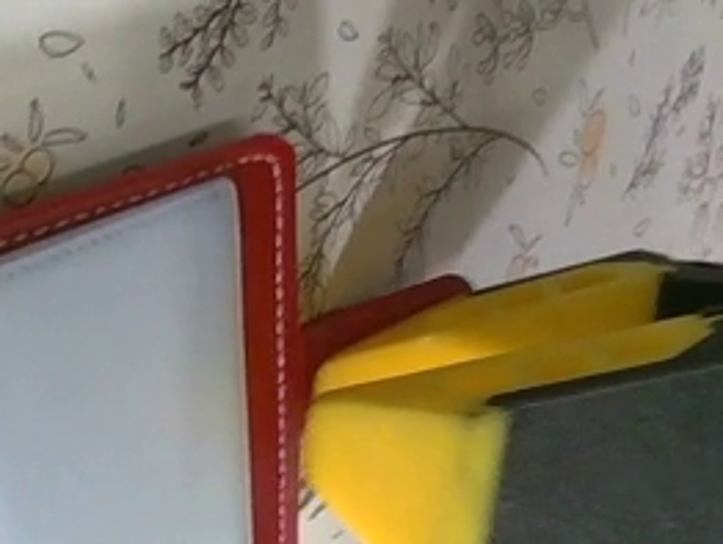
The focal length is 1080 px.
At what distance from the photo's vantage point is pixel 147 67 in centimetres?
14.5

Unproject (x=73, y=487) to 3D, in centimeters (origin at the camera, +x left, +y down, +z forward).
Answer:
(3.8, 2.8, 13.8)

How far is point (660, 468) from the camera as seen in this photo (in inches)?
5.70

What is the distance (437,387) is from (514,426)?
1.9 cm

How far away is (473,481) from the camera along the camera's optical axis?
0.147m

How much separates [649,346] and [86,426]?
3.10 inches

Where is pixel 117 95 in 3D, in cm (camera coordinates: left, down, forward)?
(3.3, -2.4, 14.2)

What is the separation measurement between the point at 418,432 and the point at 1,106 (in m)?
0.072

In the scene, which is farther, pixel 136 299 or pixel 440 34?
pixel 440 34

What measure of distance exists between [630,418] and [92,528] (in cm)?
7.3

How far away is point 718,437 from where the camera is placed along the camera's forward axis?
0.144 metres

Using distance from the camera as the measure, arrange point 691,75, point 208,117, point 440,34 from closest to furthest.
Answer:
1. point 208,117
2. point 440,34
3. point 691,75

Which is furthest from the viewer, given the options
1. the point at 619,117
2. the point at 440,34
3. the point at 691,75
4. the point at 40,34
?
the point at 691,75

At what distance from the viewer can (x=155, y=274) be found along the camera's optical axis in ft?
0.468

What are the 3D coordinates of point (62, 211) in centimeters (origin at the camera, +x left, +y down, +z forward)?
(3.7, -0.8, 13.1)

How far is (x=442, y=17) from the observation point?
0.204 metres

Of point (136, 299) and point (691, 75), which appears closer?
point (136, 299)

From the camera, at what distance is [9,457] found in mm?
128

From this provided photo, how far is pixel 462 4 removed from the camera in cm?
20.8

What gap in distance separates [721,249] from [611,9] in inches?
6.41

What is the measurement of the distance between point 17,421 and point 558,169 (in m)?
0.169

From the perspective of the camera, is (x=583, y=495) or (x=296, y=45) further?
(x=296, y=45)

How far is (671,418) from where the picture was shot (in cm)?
14.3
